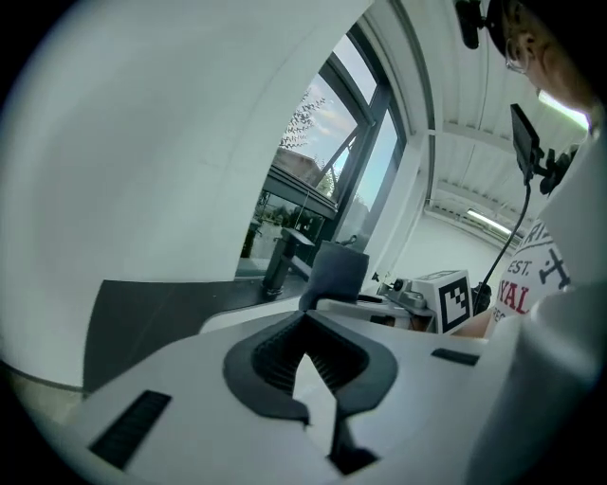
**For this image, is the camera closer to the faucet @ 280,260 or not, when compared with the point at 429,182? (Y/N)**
Y

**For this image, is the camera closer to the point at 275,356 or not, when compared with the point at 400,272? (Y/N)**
Y

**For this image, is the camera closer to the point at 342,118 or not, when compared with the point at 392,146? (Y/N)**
Y

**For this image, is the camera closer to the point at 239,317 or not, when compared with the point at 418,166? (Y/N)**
Y

